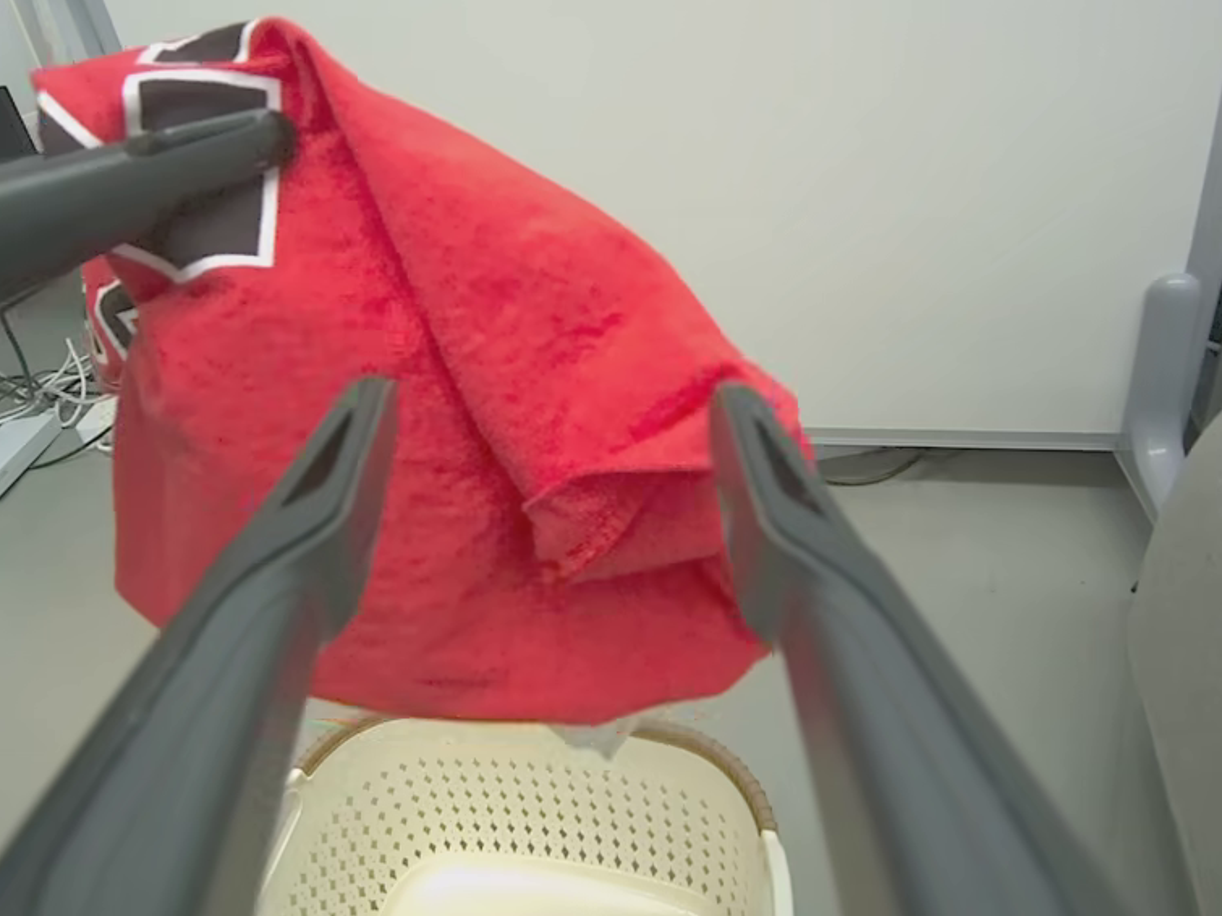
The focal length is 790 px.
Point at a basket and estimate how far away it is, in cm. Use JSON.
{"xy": [475, 835], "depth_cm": 54.8}
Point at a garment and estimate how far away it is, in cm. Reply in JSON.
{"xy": [410, 266], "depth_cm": 13.6}
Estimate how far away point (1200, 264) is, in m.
0.628
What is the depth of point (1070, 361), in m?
0.700
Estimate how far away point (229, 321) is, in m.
0.135
